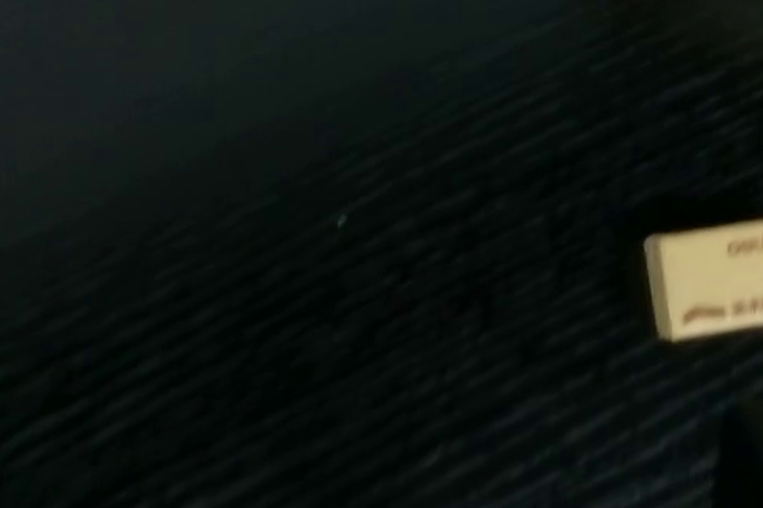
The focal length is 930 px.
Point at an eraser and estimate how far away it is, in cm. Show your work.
Pixel: (731, 275)
Edge pixels: (722, 225), (738, 330)
Size in pixels = √((738 − 722)² + (330 − 225)²) = 106 px
Physical size ≈ 2.3 cm
Distance = focal length × physical size / size in pixels = 930 × 2.3 / 106 = 20.2 cm
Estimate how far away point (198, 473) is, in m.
0.203
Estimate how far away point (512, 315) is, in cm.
21.0
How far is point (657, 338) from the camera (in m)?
0.212
